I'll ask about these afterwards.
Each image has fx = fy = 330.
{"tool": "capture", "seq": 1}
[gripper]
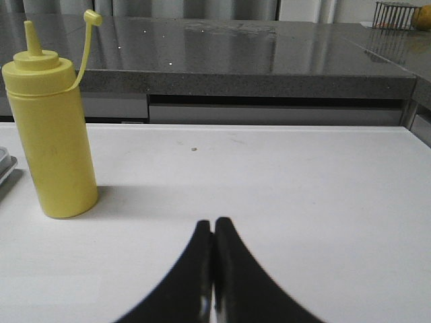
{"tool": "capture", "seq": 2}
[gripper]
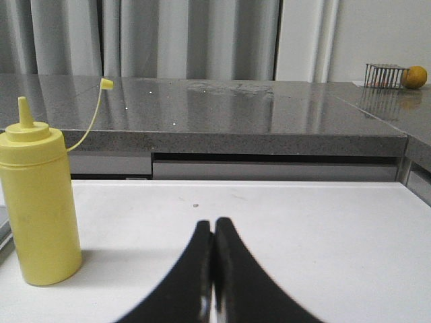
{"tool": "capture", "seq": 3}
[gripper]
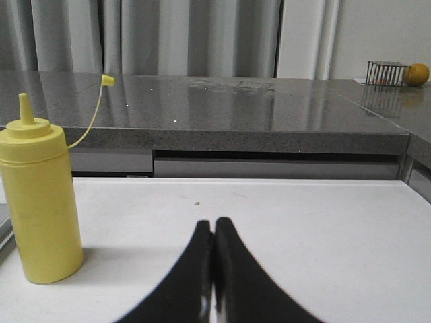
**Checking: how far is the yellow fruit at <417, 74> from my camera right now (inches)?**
39.8

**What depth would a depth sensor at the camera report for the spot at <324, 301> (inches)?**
13.8

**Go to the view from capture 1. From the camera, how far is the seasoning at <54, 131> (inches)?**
12.5

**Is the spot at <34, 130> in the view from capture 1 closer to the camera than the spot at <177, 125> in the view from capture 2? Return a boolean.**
True

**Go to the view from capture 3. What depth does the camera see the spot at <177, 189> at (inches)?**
22.5

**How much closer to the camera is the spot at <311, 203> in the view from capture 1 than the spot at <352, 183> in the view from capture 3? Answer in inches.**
7.9

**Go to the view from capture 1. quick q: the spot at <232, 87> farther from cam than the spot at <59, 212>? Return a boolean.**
True

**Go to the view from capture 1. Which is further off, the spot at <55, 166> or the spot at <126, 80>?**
spot at <126, 80>

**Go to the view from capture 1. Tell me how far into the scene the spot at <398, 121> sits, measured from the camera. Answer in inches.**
24.1

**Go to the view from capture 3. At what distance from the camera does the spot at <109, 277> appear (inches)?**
14.7

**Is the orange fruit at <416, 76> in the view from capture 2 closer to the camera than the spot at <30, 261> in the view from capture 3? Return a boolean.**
False

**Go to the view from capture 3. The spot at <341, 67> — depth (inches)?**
46.2

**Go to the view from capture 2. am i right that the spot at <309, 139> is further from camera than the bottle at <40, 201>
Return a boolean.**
True

